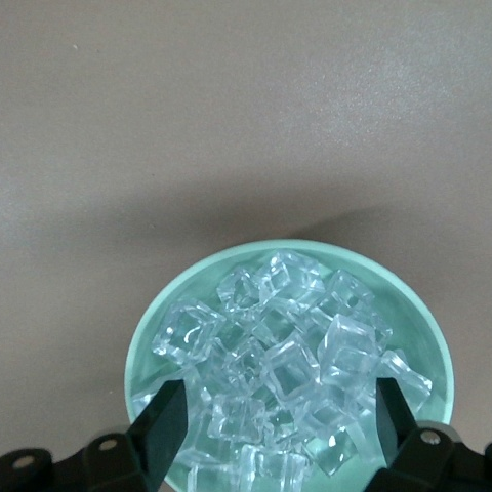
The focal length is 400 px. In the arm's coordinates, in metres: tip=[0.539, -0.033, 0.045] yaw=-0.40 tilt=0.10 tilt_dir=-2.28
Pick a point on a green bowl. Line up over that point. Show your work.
Green bowl: pixel (417, 332)
Where the gripper would land: (283, 373)
Gap right in the picture ≈ 0.058 m
Gap up in the picture ≈ 0.021 m
Picture right, in the arm's axes = (cos(yaw), sin(yaw)) = (cos(-0.40), sin(-0.40)) = (0.921, -0.389)
Picture up, in the arm's axes = (-sin(yaw), cos(yaw)) = (0.389, 0.921)
Move = gap right * picture right + gap up * picture up = 0.058 * (0.921, -0.389) + 0.021 * (0.389, 0.921) = (0.062, -0.003) m
Target = tip + move = (0.539, -0.033) + (0.062, -0.003) = (0.601, -0.036) m
Distance to move = sqrt(0.062^2 + (-0.003)^2) = 0.062 m
Already lined up (within 0.02 m)? 0.062 >= 0.02, so no
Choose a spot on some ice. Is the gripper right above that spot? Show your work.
Ice: pixel (189, 327)
Where the gripper would land: (283, 373)
Gap right in the picture ≈ -0.040 m
Gap up in the picture ≈ 0.023 m
Picture right, in the arm's axes = (cos(yaw), sin(yaw)) = (cos(-0.40), sin(-0.40)) = (0.921, -0.389)
Picture up, in the arm's axes = (-sin(yaw), cos(yaw)) = (0.389, 0.921)
Move = gap right * picture right + gap up * picture up = -0.040 * (0.921, -0.389) + 0.023 * (0.389, 0.921) = (-0.028, 0.037) m
Target = tip + move = (0.539, -0.033) + (-0.028, 0.037) = (0.511, 0.004) m
Distance to move = sqrt((-0.028)^2 + 0.037^2) = 0.046 m
Lined up (within 0.02 m)? 0.046 >= 0.02, so no
